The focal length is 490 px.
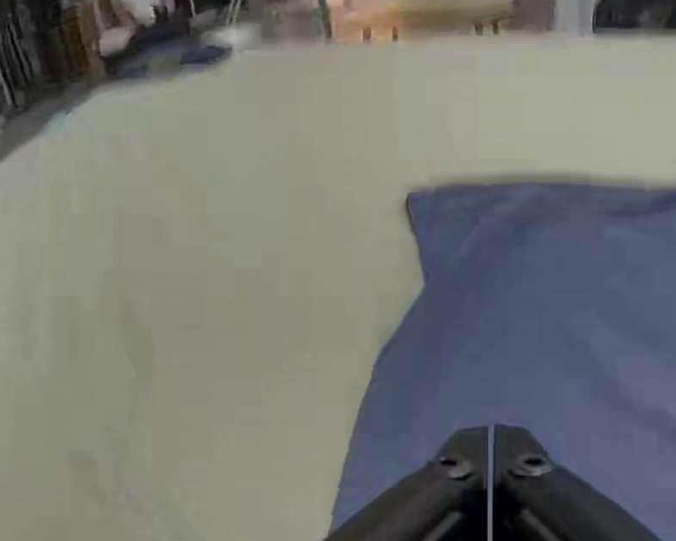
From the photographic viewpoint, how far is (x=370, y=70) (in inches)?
31.13

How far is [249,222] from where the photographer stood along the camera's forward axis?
48.3 cm

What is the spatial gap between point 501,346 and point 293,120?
0.467 meters

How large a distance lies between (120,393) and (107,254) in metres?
0.188

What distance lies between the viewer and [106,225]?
531 mm

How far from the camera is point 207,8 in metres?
4.899

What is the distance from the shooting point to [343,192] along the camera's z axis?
0.498 meters

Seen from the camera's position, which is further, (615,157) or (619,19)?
(619,19)

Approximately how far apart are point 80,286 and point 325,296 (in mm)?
258

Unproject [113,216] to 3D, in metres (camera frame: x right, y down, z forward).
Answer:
(-0.267, -0.056, 0.545)

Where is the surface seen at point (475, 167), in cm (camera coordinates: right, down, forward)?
(14.3, -10.9, 49.2)

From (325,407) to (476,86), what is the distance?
54.9 centimetres

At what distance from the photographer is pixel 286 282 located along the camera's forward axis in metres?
0.410

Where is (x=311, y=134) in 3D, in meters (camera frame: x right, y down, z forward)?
(-0.039, -0.172, 0.616)

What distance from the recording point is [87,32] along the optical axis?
4.080 metres

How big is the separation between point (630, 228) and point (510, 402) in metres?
0.200

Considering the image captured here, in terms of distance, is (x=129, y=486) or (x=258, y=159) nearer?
(x=129, y=486)

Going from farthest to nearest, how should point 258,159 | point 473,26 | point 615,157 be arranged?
point 473,26
point 258,159
point 615,157

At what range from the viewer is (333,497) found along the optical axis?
0.269 m

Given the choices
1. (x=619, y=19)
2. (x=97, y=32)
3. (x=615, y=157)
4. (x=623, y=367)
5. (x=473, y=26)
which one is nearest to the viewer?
(x=623, y=367)

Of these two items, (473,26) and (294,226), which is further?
(473,26)

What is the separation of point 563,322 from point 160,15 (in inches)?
155.04

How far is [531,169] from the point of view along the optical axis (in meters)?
0.470
